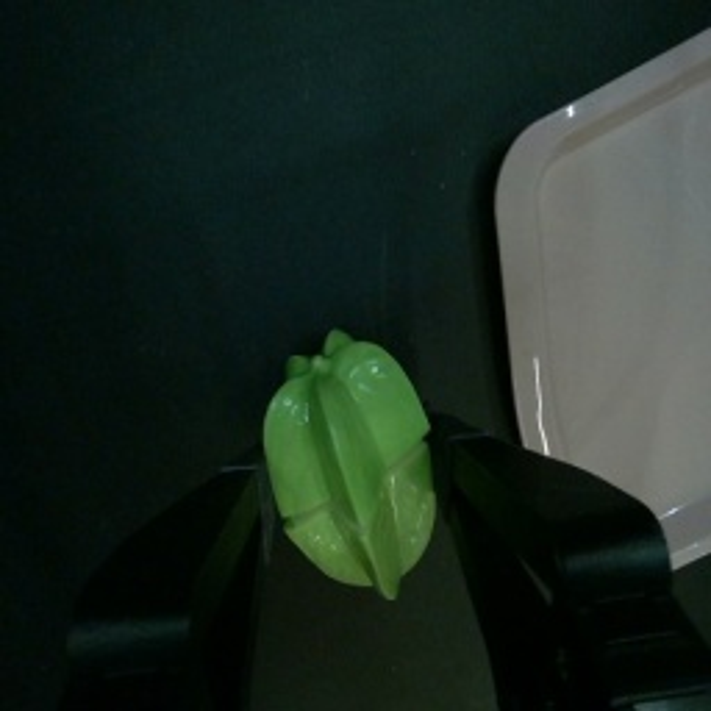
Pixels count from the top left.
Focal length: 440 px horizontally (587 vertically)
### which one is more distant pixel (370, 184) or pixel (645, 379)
pixel (645, 379)

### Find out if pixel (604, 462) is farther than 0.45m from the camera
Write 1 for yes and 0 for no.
0

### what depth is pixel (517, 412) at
0.169m

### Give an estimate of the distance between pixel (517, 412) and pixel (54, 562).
0.188m

